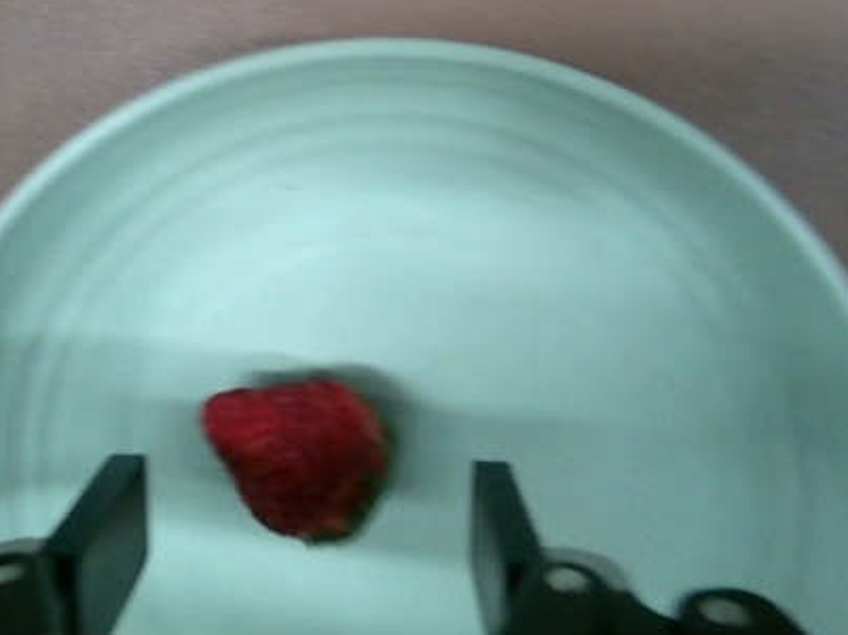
Question: Where is the pale mint-green plate at pixel 586,303 left-right relative to the gripper fingers, and how far, in meters? No need to be exact.
Answer: 0.06 to the right

Question: please estimate depth for the pale mint-green plate at pixel 586,303
In meters, please. No need to be exact.
Answer: 0.17

